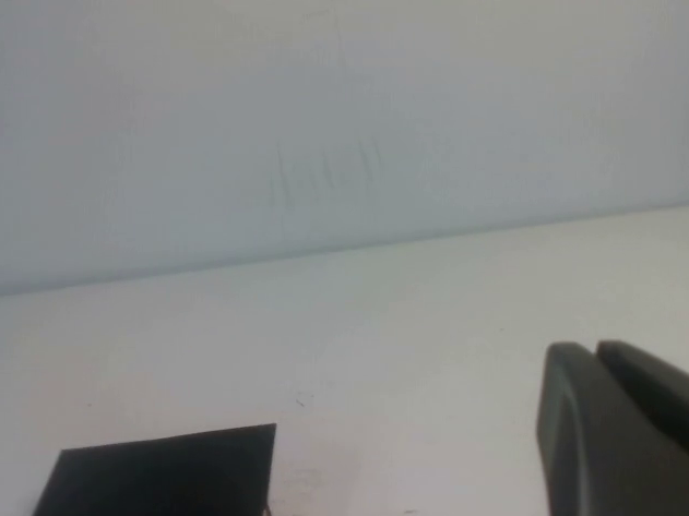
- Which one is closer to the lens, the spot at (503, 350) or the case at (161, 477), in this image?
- The case at (161, 477).
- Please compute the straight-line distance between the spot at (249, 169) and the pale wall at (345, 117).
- 0.130 m.
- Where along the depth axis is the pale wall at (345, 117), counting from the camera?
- 0.738 m.
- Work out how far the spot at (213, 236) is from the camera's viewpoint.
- 0.830 m.
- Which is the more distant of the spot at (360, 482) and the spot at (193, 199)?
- The spot at (193, 199).
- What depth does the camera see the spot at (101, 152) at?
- 0.778 m.
